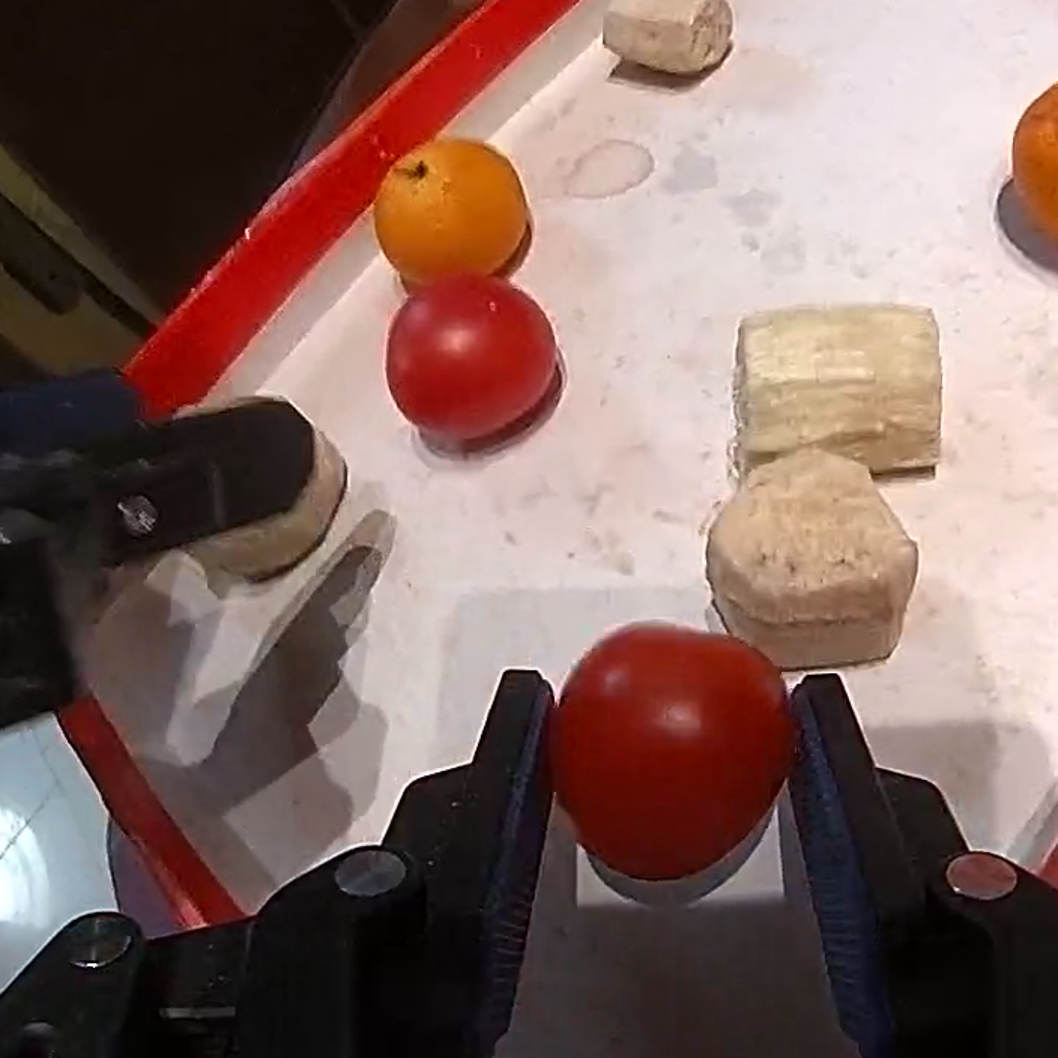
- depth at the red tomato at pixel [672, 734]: 106 mm
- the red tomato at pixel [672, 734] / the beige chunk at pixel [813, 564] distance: 32 mm
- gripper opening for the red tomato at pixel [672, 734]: 30 mm
